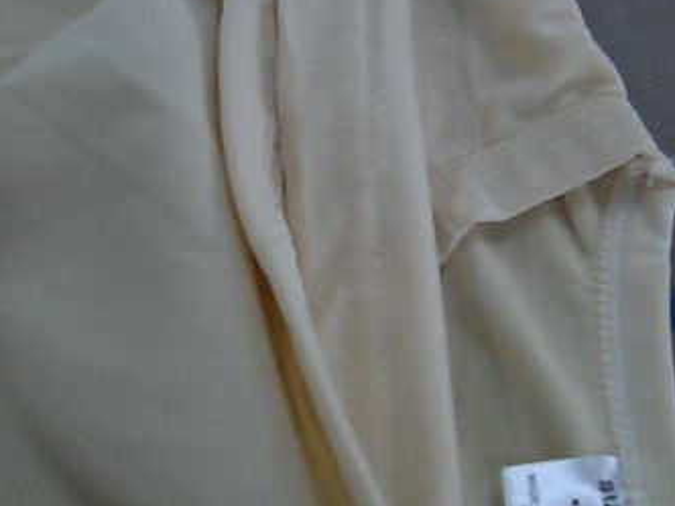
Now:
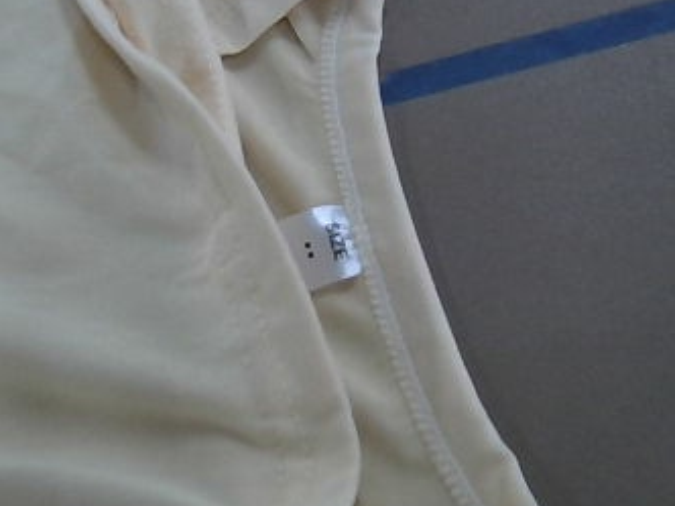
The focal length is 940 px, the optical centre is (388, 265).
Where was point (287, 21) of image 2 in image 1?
[563, 200]
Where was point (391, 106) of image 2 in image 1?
[674, 335]
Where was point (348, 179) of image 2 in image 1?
[625, 424]
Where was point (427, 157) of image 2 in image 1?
out of view
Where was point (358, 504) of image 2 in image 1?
out of view
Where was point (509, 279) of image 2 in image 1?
out of view
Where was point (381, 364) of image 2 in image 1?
out of view
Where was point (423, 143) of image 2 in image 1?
out of view
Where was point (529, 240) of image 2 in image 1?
out of view
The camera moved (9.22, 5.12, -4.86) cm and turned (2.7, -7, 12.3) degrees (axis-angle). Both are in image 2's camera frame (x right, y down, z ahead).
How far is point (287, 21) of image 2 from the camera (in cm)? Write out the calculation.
Match in image 1: (563, 200)
Lens distortion: small
With the camera's turn undone = (563, 200) rotated by (-2.7, 7, -12.3) degrees = (670, 194)
Shift in x = 670 - 287 = 383 px
Pixels from centre = 670 - 388 = 282 px
Depth = (focal length · move right - pixels from centre · move ahead) / shift = (940 · 9.22 - 282 · (-4.86)) / 383 = (8666.8 - (-1370.52)) / 383 = 10037.32 / 383 = 26.2 cm
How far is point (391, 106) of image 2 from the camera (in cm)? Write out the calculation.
Match in image 1: (674, 335)
Lens distortion: small
With the camera's turn undone = (674, 335) rotated by (-2.7, 7, -12.3) degrees = (819, 305)
Shift in x = 819 - 391 = 428 px
Pixels from centre = 819 - 388 = 431 px
Depth = (focal length · move right - pixels from centre · move ahead) / shift = (940 · 9.22 - 431 · (-4.86)) / 428 = (8666.8 - (-2094.66)) / 428 = 10761.46 / 428 = 25.1 cm
